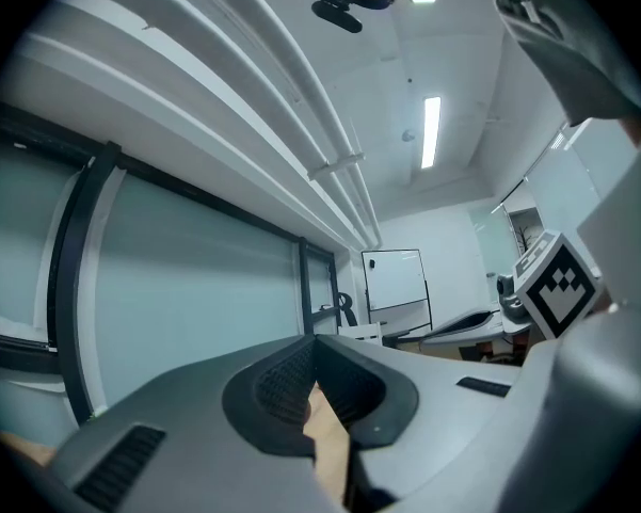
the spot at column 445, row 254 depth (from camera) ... 2583 millimeters
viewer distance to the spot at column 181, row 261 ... 694 millimeters
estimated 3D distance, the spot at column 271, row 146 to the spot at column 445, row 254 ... 3236 millimeters
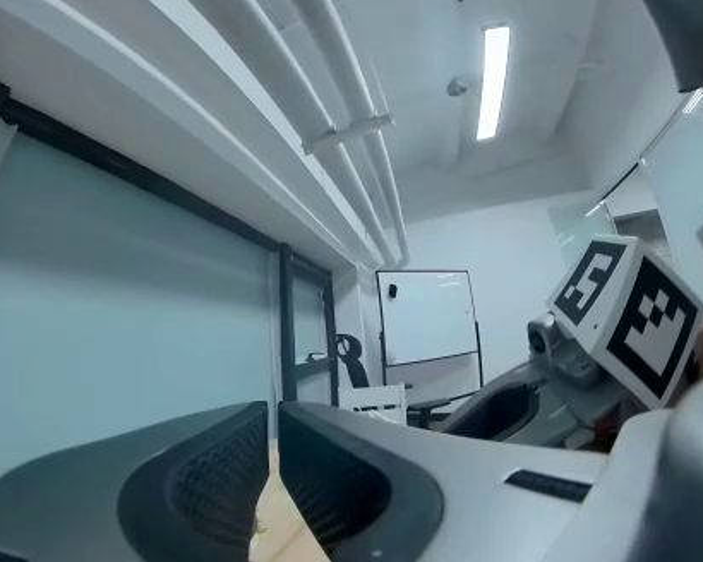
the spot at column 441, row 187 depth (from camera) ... 3513 millimeters
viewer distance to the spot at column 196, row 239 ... 1038 millimeters
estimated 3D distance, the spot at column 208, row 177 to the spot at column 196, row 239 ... 320 millimeters
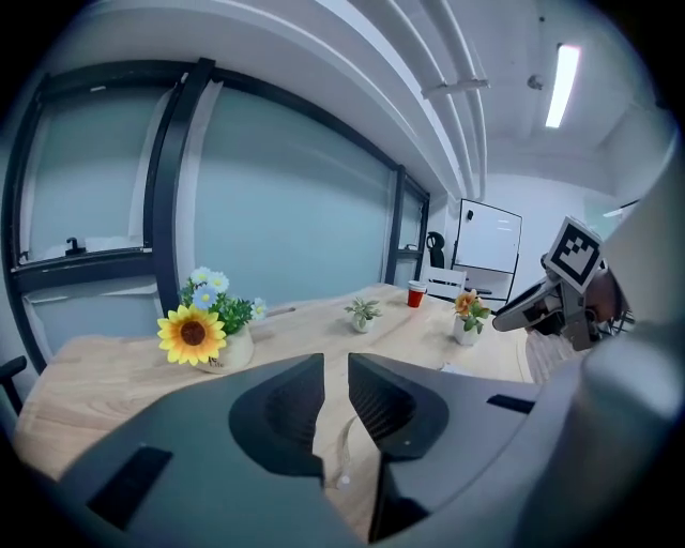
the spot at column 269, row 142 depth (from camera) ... 646 millimeters
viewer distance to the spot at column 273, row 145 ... 664 millimeters
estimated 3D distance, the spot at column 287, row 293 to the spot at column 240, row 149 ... 811 millimeters
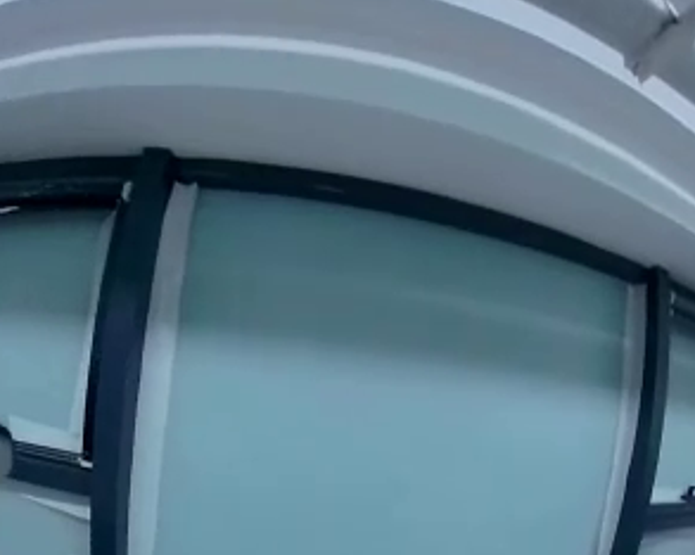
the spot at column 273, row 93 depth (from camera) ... 729 millimeters
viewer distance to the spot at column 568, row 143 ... 831 millimeters
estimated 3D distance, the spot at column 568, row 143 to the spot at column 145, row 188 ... 1051 millimeters
